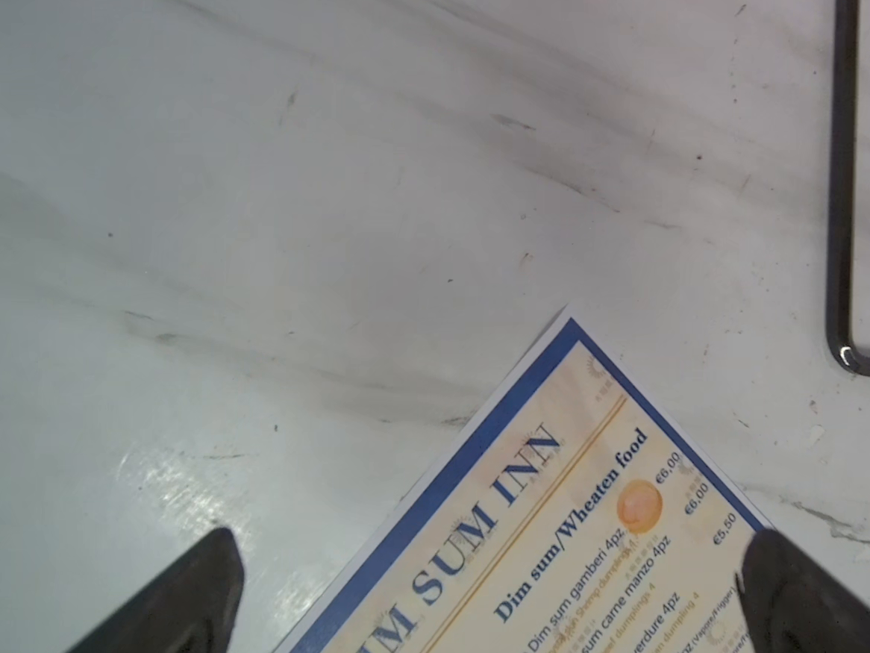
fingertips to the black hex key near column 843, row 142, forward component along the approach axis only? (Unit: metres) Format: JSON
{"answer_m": 0.161}
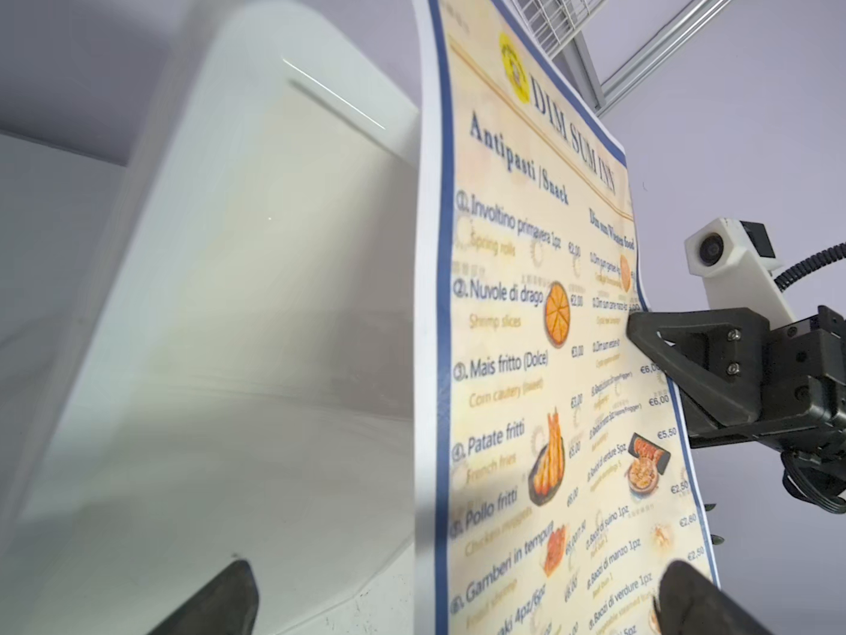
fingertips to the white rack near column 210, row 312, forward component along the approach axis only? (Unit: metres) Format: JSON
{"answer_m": 0.016}
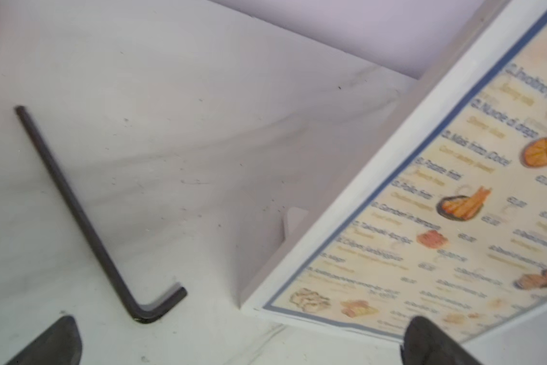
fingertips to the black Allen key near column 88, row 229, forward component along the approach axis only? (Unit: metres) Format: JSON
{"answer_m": 0.134}
